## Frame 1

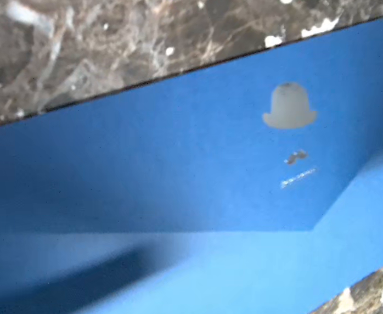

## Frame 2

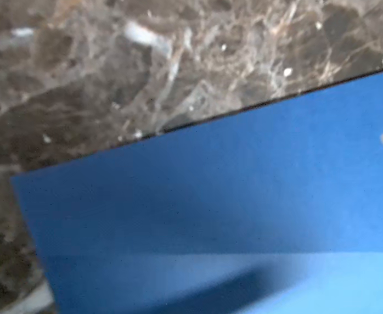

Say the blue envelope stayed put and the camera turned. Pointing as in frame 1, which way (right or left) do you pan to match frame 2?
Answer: left
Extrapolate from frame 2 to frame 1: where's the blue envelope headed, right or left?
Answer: left
